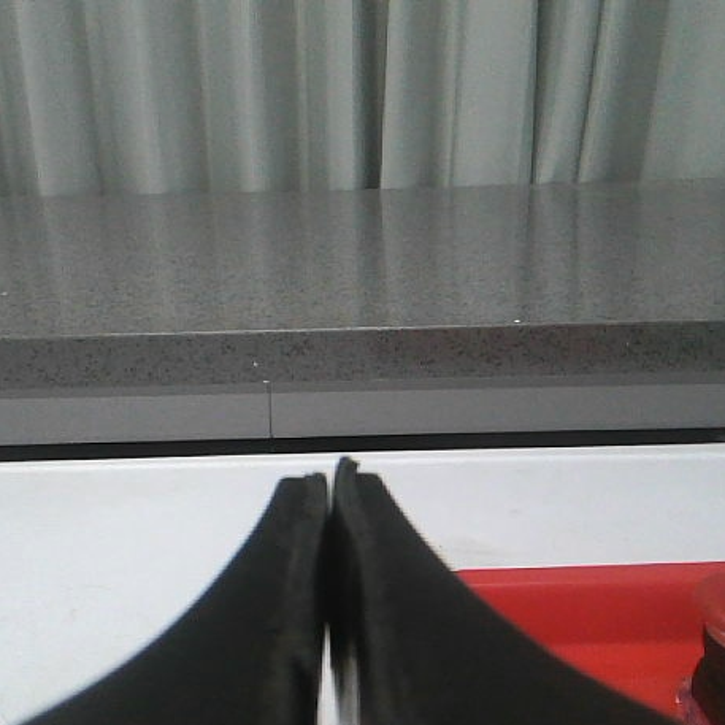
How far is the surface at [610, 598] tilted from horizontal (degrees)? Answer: 71°
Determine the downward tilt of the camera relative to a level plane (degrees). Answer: 22°
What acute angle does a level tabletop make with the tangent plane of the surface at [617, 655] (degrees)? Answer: 2°
